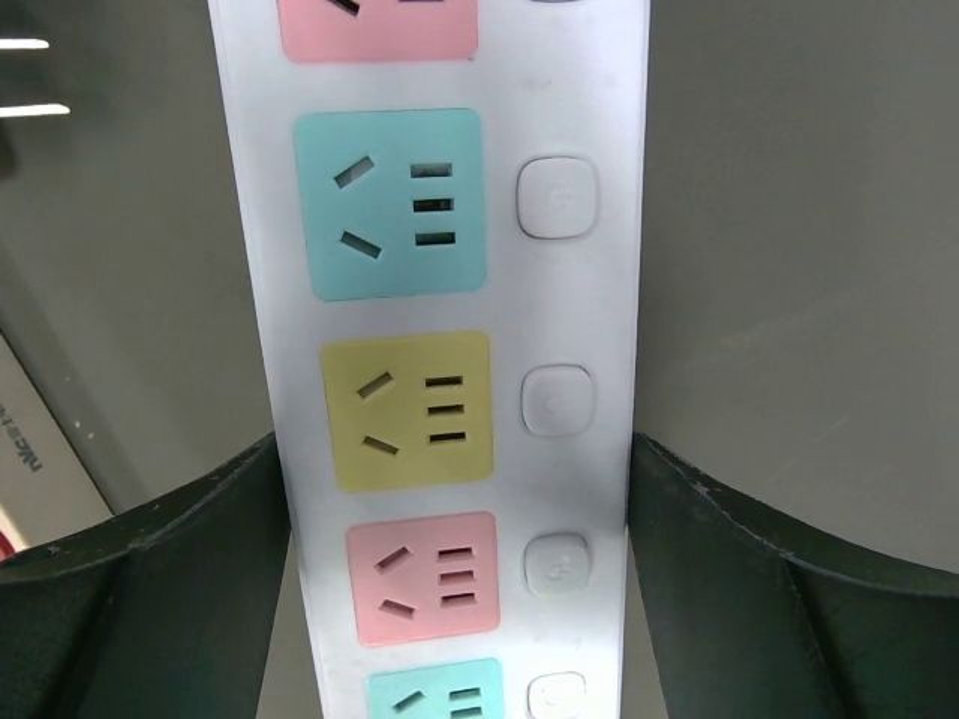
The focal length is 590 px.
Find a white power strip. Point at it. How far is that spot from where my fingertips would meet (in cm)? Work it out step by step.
Where the fingertips would meet: pixel (464, 444), depth: about 14.9 cm
White power strip: pixel (438, 153), depth: about 11.0 cm
Forward = object depth - fingertip depth = 11.0 - 14.9 = -3.9 cm
Right of the fingertips: about -0.4 cm
Down from the fingertips: about -6.0 cm
Total distance = sqrt(forward^2 + right^2 + down^2) = sqrt((-3.9)^2 + (-0.4)^2 + (-6.0)^2) = 7.2 cm
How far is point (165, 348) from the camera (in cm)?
16.9
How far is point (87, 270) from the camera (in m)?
0.164
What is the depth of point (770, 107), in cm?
13.4
